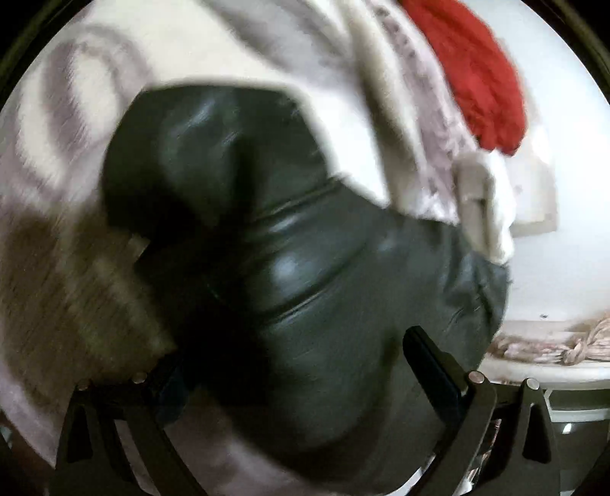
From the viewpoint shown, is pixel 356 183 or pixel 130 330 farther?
pixel 356 183

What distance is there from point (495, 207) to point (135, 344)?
21.71 inches

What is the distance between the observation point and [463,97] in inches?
24.56

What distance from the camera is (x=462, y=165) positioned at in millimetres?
387

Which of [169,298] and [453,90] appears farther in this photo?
[453,90]

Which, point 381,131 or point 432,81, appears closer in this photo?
point 381,131

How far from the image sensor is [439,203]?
31.8 cm

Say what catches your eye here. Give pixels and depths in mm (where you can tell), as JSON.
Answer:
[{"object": "red garment", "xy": [480, 76]}, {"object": "folded white cloth", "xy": [480, 198], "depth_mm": 369}, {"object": "black leather garment", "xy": [290, 275]}]

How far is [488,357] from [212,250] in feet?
5.316

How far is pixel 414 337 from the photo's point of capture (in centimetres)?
10.1

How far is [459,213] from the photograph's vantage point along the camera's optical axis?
1.355 feet

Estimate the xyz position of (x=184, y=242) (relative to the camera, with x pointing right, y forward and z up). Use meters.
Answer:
(-0.046, 0.082, 0.006)

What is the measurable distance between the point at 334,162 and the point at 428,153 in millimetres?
251

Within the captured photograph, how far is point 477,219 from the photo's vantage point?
392 millimetres

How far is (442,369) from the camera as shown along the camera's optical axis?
0.238ft

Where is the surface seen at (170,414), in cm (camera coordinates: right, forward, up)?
(-4.8, 6.1, -5.6)

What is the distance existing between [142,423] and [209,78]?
160 millimetres

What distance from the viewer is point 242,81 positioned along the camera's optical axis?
4.32 inches
